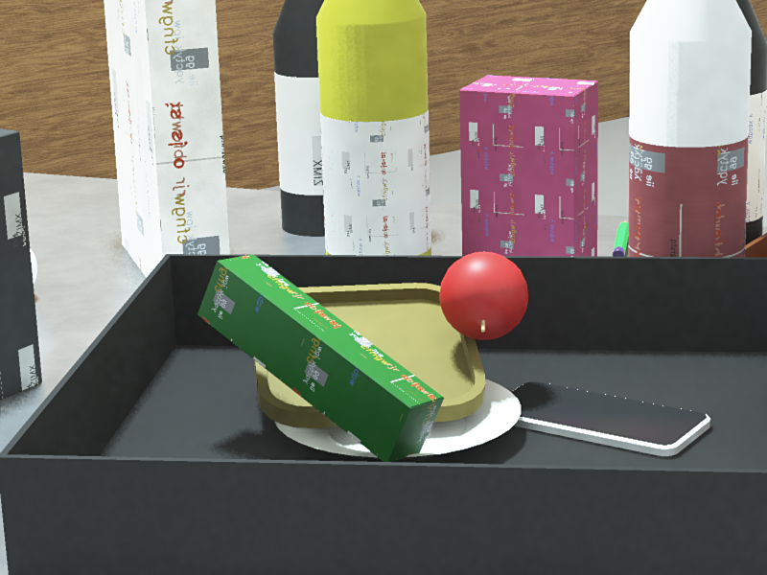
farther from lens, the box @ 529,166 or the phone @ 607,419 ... The box
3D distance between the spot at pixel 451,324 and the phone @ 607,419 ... 13 centimetres
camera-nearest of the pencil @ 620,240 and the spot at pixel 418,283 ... The spot at pixel 418,283
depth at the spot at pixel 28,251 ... 131 centimetres
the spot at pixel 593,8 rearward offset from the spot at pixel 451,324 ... 367 centimetres
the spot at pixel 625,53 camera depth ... 502 centimetres
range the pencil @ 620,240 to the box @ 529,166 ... 16 centimetres
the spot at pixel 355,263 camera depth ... 137 centimetres
